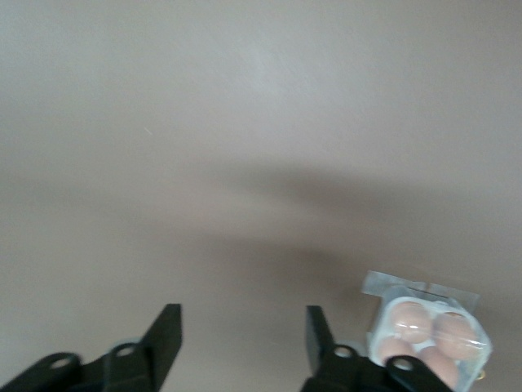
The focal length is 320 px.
### Quick one: depth of the point at column 490, row 328, in m? Digits only.
0.372

### What's the depth of the box at column 428, row 328 in this frame, in m? Digits only.
0.332

### Using depth, how far is the point at column 425, row 81 from the box at column 428, row 328, in m? Digits only.
0.256

### Give the range difference of the point at column 63, row 197 relative to the point at column 466, row 55. Report lengths in m. Digits only.
0.091

### Checking: how far is the point at column 19, row 126 from the point at column 490, row 328, in m? Digits only.
0.613

### farther from camera: the point at column 19, row 126 or the point at column 440, row 34?
point at column 19, row 126

### Which one is closer up, the point at column 294, row 271 or the point at column 425, row 81?
point at column 425, row 81

